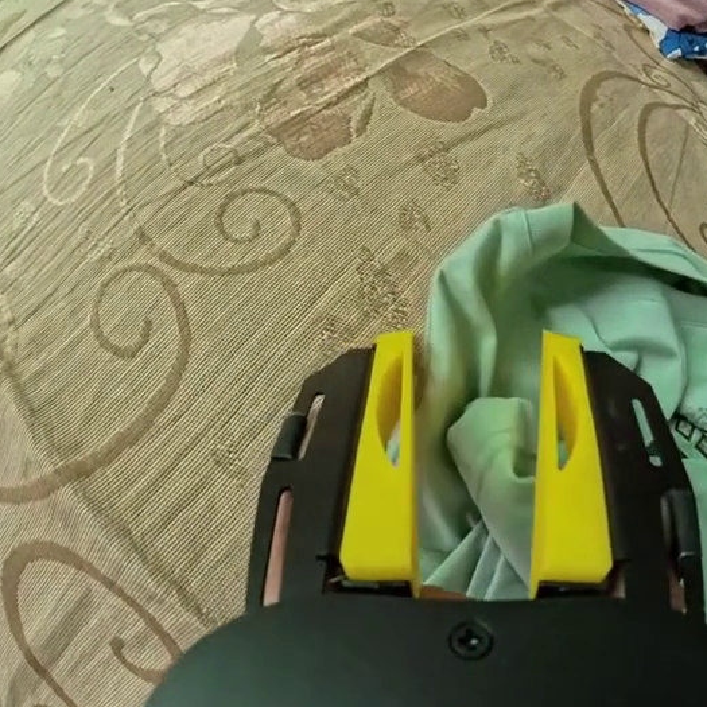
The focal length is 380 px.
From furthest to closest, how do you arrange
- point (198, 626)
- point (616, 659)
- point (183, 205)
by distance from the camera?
point (183, 205)
point (198, 626)
point (616, 659)

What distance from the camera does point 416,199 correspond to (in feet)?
0.642

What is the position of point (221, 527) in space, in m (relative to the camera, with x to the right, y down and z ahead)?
(-0.063, 0.076, 0.160)

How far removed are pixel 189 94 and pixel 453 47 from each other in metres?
0.194

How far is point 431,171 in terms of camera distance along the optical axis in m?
0.199

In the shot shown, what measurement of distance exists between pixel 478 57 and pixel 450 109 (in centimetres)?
7.7

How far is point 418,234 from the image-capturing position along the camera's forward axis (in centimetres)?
19.2

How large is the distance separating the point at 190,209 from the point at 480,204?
0.160 metres

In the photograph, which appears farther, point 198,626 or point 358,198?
point 358,198

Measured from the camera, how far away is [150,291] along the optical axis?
0.183 meters

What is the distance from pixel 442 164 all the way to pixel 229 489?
20.2cm

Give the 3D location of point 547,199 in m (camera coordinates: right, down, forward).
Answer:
(0.113, -0.095, 0.196)

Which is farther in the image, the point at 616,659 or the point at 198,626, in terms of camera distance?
the point at 198,626

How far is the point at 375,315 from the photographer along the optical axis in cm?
18.2

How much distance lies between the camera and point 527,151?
20.7 centimetres

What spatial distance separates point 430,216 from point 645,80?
333mm

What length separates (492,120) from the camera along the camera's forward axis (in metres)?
0.213

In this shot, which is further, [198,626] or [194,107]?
[194,107]

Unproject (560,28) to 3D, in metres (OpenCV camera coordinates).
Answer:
(0.180, -0.334, 0.255)

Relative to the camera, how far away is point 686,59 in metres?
0.277

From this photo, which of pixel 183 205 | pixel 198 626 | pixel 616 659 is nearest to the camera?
pixel 616 659

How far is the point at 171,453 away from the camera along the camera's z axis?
0.549ft

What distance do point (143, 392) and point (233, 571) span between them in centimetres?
9.0
